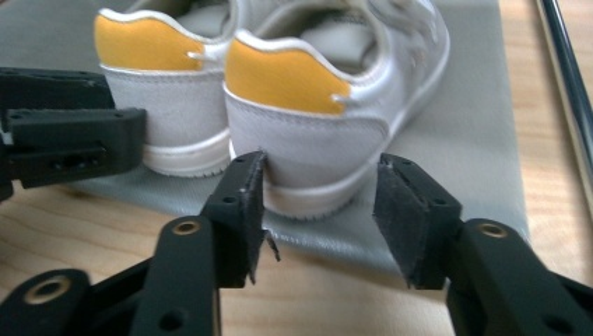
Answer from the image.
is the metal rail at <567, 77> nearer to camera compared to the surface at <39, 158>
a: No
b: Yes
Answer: a
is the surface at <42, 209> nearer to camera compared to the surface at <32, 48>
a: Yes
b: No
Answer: a
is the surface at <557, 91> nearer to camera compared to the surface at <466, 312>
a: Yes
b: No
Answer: b
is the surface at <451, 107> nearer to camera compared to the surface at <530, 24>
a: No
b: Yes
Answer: b
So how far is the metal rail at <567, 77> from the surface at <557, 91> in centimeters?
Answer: 0.8 centimetres
